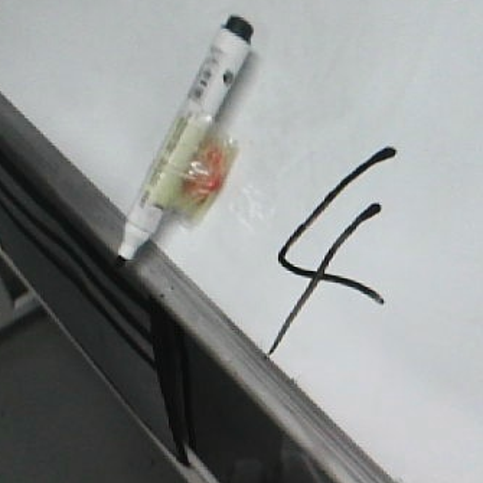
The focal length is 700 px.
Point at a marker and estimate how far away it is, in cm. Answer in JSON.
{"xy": [229, 48], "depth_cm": 31.8}
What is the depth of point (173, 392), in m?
0.610
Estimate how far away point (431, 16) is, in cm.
29.2
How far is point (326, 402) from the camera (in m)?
0.308
